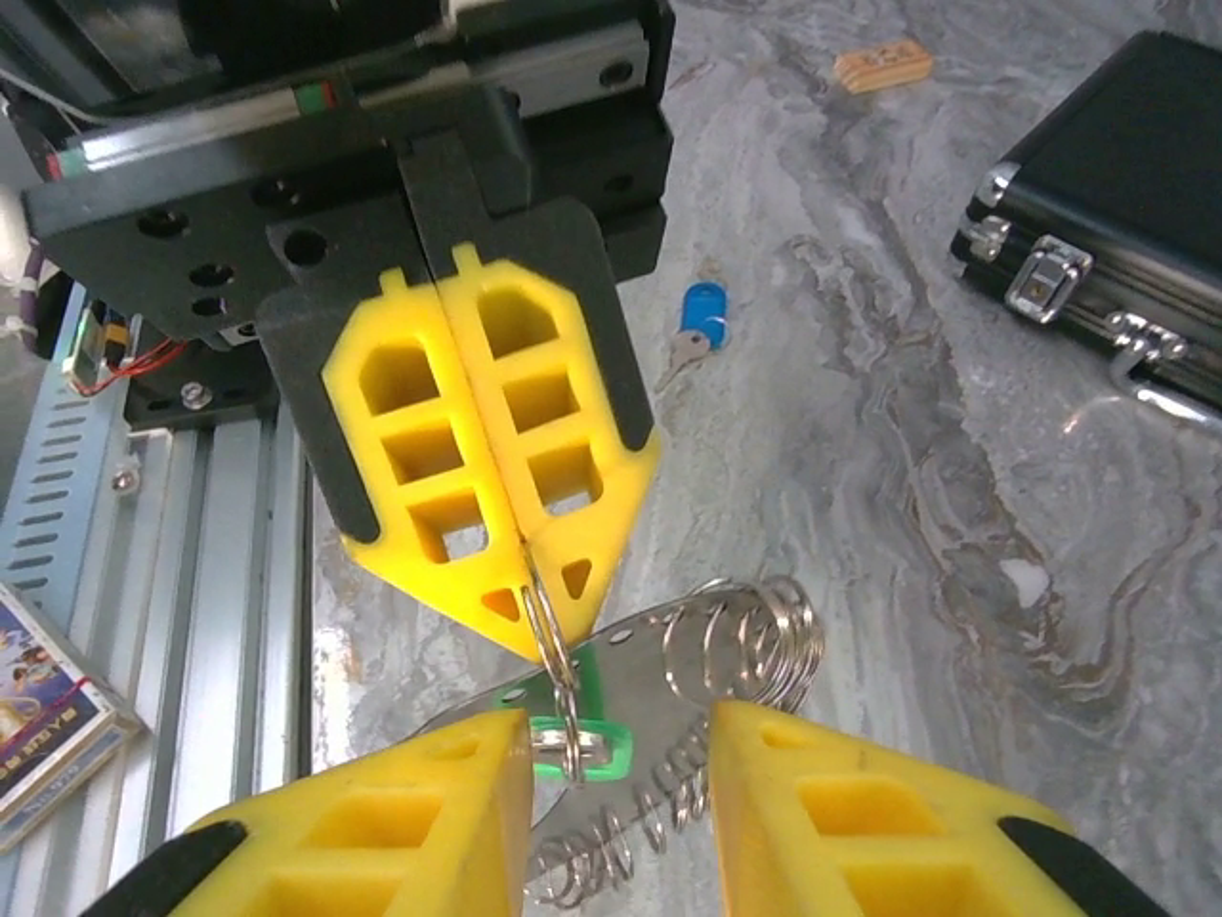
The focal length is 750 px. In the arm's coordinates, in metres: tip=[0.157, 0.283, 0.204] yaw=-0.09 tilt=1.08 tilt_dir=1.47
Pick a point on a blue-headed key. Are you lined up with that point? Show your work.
Blue-headed key: pixel (701, 316)
Going straight down, the gripper lands at: (615, 904)
Offset right in the image ≈ 0.048 m
Offset up in the image ≈ 0.262 m
Image right, in the arm's axes = (cos(yaw), sin(yaw)) = (cos(-0.09), sin(-0.09)) = (0.996, -0.090)
Image up, in the arm's axes = (-sin(yaw), cos(yaw)) = (0.090, 0.996)
Move = offset right * image right + offset up * image up = 0.048 * (0.996, -0.090) + 0.262 * (0.090, 0.996) = (0.071, 0.257) m
New position = tip + move = (0.157, 0.283) + (0.071, 0.257) = (0.228, 0.540) m
Distance to move = sqrt(0.071^2 + 0.257^2) = 0.267 m
Lined up (within 0.02 m)? 0.267 >= 0.02, so no
